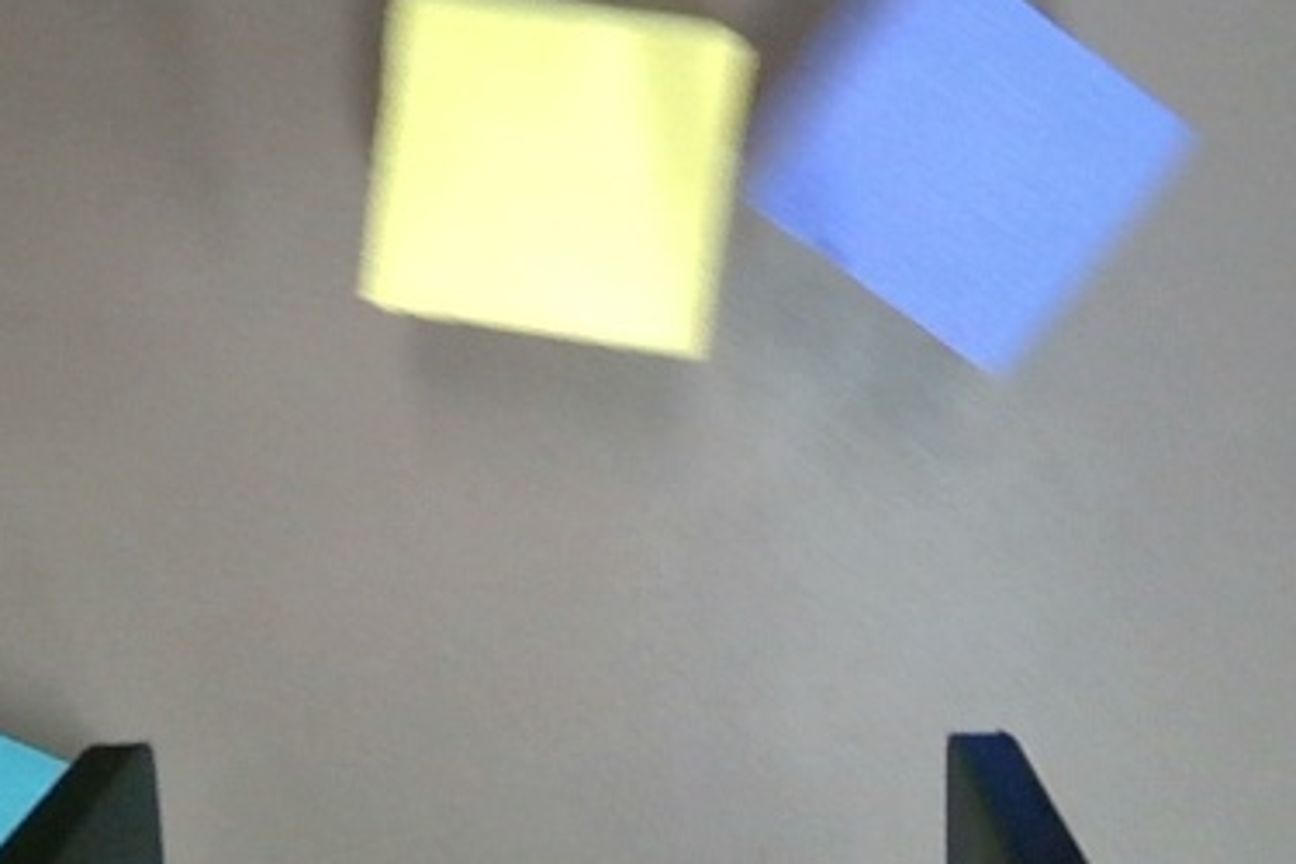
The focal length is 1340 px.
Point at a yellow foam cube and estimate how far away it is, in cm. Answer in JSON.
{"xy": [554, 139], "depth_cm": 24.4}
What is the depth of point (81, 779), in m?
0.14
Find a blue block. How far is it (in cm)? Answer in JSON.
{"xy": [948, 150], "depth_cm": 24.6}
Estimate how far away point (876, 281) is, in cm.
25.2
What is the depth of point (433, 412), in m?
0.32
